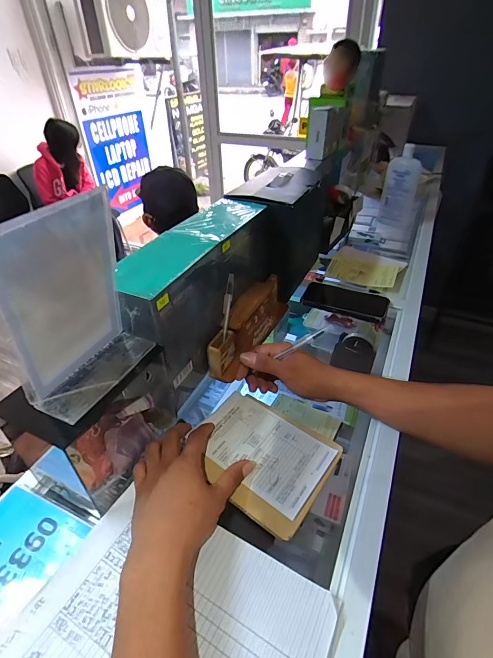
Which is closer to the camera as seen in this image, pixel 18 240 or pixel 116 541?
pixel 18 240

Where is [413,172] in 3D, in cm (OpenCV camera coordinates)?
(46.0, -43.0, 97.4)

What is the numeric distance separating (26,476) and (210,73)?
2.49 metres

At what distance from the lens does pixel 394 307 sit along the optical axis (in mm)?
729

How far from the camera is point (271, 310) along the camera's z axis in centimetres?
64.3

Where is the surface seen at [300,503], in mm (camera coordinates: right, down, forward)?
(60, 195, 395)

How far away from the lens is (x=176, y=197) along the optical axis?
109.0 cm

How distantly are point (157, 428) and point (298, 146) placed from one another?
2.52 metres

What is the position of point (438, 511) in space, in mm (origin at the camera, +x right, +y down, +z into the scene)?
(804, 764, 1488)

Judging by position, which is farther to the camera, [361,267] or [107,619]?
[361,267]

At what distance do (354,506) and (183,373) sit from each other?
268mm

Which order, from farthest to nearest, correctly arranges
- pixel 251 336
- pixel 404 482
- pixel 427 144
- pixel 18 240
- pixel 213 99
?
pixel 213 99 > pixel 427 144 > pixel 404 482 > pixel 251 336 > pixel 18 240

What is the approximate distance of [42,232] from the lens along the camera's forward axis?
274mm

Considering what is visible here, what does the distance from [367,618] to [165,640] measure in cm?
18.4

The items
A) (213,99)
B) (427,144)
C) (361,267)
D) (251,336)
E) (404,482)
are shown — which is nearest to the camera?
(251,336)

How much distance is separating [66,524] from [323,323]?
2.458 ft

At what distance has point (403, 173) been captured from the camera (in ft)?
3.24

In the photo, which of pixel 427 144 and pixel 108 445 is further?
pixel 427 144

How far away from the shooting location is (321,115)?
0.81m

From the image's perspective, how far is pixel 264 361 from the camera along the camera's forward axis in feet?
1.61

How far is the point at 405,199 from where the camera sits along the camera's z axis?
3.420 feet

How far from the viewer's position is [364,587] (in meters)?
0.34

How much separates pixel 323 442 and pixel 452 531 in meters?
1.41
